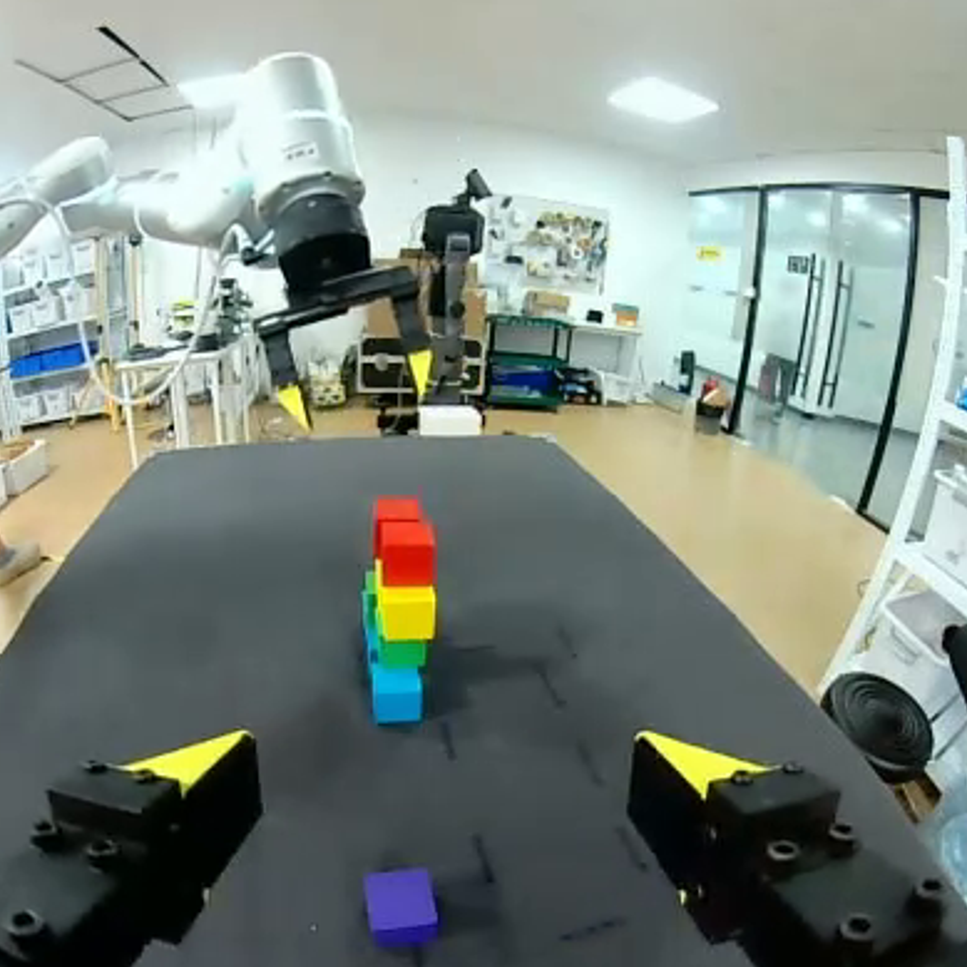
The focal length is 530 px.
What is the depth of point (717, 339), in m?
4.080
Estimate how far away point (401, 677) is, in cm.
32.8
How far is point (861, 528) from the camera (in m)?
2.606
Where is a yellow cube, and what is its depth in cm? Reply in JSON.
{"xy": [406, 610], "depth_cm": 30.8}
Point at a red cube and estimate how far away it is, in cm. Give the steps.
Position in the image: (406, 538)
Edges: (407, 523), (407, 585)
Size in the image = 585 - 523 = 62 px
Physical size: about 3.7 cm
Depth = focal length * physical size / size in the image = 530 * 3.7 / 62 = 31.6 cm
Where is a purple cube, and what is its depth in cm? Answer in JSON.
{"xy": [401, 903], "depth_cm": 19.7}
